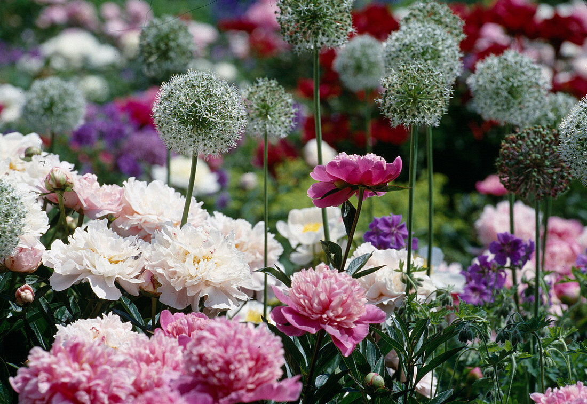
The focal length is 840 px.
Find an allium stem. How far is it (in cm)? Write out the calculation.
Location: (319, 124)
Edges: (314, 48), (326, 240)
Size in pixels = √((326 - 314)² + (240 - 48)²) = 192 px
Real size ≈ 26.0 cm
Distance = focal length × real size / size in pixels = 840 × 26.0 / 192 = 113.8 cm
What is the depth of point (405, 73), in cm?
105.2
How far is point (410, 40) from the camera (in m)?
1.204
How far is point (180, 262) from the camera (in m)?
0.932
